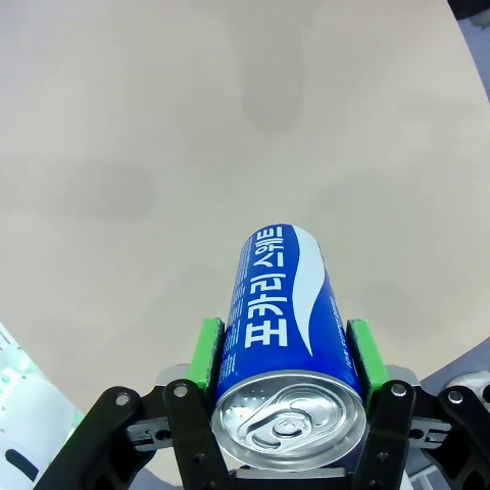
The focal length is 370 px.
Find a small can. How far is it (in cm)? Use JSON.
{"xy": [290, 413], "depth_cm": 10.2}
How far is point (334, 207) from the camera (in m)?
0.35
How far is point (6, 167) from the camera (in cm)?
27.9
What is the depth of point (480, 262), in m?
0.40
